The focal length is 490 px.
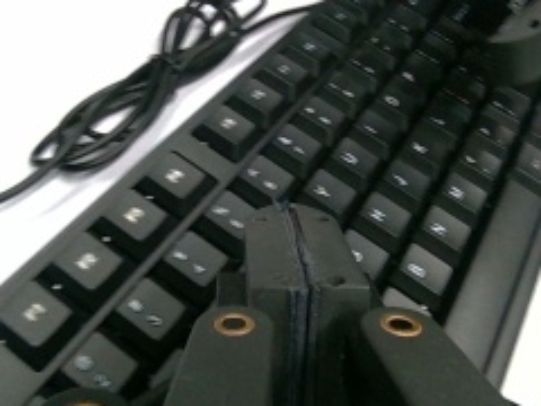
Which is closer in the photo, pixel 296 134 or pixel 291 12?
pixel 296 134

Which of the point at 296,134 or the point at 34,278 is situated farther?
the point at 296,134

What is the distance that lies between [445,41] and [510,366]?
0.140 m

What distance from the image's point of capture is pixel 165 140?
16.3 cm

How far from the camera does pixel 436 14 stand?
0.240 m

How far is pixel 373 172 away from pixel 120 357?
0.103 metres

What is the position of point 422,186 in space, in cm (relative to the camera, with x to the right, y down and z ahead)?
(5.2, -0.6, 17.2)

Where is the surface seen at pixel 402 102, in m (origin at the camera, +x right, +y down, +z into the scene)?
(0.051, -0.039, 0.195)

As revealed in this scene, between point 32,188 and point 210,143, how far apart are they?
6.3 cm

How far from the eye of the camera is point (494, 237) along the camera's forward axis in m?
0.169

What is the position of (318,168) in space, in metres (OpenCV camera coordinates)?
(0.017, -0.012, 0.172)

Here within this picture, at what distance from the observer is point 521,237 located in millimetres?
172

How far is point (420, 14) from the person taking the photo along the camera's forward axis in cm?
23.1

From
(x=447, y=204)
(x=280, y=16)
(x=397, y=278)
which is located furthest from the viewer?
(x=280, y=16)

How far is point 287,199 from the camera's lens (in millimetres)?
159

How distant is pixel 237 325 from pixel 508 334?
4.68 inches

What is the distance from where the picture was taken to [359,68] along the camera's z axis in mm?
199

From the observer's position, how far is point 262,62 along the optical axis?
0.635 feet

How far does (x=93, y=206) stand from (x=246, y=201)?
47 mm

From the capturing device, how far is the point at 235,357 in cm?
5.9

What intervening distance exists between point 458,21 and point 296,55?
92 mm

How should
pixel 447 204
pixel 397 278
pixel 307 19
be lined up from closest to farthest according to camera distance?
pixel 397 278, pixel 447 204, pixel 307 19

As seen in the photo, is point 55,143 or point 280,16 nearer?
point 55,143
